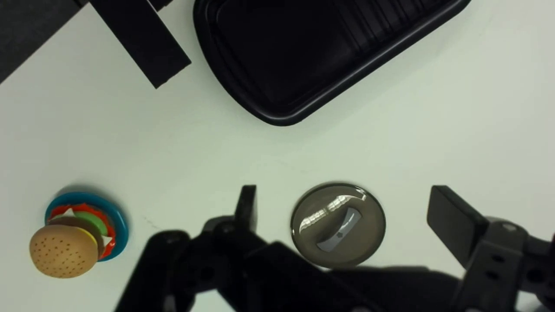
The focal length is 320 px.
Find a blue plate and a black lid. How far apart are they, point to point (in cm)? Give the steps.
Blue plate: at (122, 229), depth ≈ 38.8 cm
Black lid: at (338, 225), depth ≈ 38.2 cm
Gap across the image ≈ 26.2 cm
Depth gap = 38.8 − 38.2 = 0.6 cm
Distance = √(gap across the image² + depth gap²) = √(26.2² + 0.6²) = 26.2 cm
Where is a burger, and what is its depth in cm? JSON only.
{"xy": [65, 251], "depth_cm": 33.0}
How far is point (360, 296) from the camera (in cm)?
7.6
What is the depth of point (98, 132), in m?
0.365
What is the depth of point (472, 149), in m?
0.357
